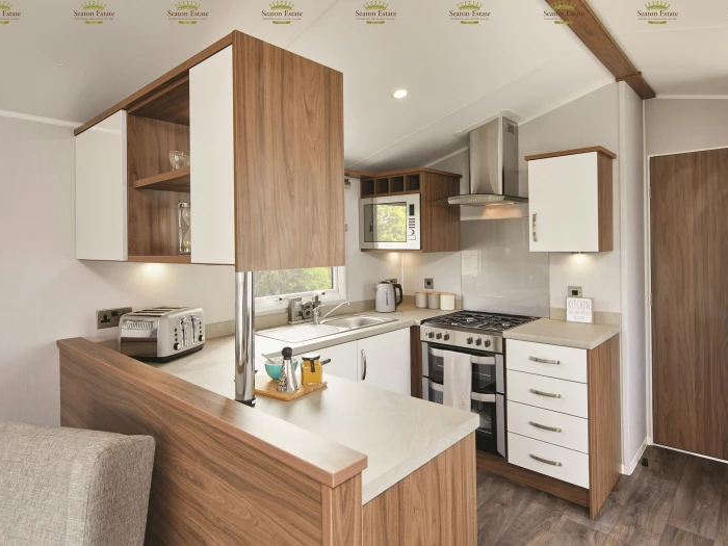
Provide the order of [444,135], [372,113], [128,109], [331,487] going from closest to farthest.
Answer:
[331,487], [128,109], [372,113], [444,135]

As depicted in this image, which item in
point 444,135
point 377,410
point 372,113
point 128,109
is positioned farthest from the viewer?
point 444,135

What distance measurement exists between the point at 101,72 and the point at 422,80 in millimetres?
1546

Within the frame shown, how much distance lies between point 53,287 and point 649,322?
3651mm

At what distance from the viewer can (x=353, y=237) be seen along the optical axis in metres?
3.91

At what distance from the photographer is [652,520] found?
2429 millimetres

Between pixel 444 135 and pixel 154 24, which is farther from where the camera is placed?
pixel 444 135

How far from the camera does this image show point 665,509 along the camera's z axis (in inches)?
99.5

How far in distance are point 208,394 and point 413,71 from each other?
187 centimetres

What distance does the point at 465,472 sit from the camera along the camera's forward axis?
56.8 inches

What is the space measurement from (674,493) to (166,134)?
3.34 meters

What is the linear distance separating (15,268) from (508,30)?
8.20 feet

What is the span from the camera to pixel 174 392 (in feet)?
4.58

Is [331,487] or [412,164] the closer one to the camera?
[331,487]

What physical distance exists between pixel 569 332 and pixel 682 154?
149cm

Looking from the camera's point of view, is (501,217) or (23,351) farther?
(501,217)

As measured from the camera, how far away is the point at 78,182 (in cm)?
219

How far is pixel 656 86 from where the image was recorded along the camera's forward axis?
2981 millimetres

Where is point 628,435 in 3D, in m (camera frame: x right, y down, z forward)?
(1.67, 1.02, 2.93)

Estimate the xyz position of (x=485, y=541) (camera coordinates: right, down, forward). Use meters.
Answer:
(0.60, 1.32, 2.28)

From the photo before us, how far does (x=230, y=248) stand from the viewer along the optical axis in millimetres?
1303

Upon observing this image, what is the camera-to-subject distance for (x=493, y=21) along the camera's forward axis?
81.9 inches

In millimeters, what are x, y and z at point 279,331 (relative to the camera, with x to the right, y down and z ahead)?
(-552, 379, 2993)
